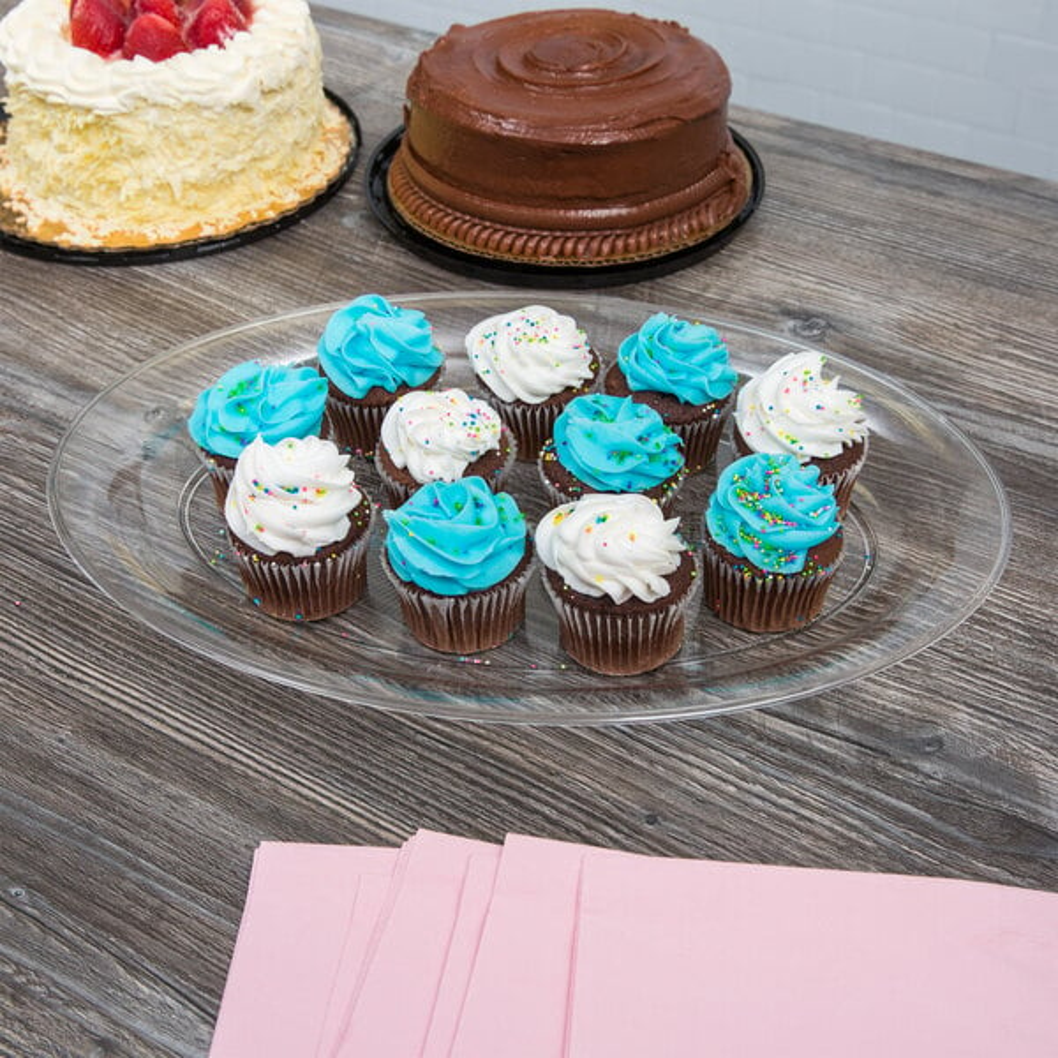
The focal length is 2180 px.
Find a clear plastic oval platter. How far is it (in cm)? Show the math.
Location: (521, 679)
Edge pixels: (55, 517), (1000, 566)
Size in the image = sqrt((1000 - 55)^2 + (566 - 517)^2) = 946 px
Actual size: about 46.3 cm
Depth = focal length * actual size / size in the image = 2180 * 46.3 / 946 = 106.7 cm
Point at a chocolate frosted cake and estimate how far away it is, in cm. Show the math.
Location: (568, 140)
Edge pixels: (402, 140), (730, 140)
Size in the image = 730 - 402 = 328 px
Actual size: about 19.5 cm
Depth = focal length * actual size / size in the image = 2180 * 19.5 / 328 = 129.6 cm
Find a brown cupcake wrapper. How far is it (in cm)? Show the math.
Location: (621, 635)
Edge pixels: (559, 632), (683, 637)
Size in the image = sqrt((683 - 559)^2 + (637 - 632)^2) = 124 px
Actual size: about 5.8 cm
Depth = focal length * actual size / size in the image = 2180 * 5.8 / 124 = 102.0 cm
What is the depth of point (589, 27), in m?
1.345
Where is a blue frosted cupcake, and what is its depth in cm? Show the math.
Location: (769, 543)
Edge pixels: (762, 630), (778, 455)
Size in the image = sqrt((778 - 762)^2 + (630 - 455)^2) = 176 px
Actual size: about 8.3 cm
Depth = focal length * actual size / size in the image = 2180 * 8.3 / 176 = 102.8 cm
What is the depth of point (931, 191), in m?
1.407
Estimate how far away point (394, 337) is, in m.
1.152
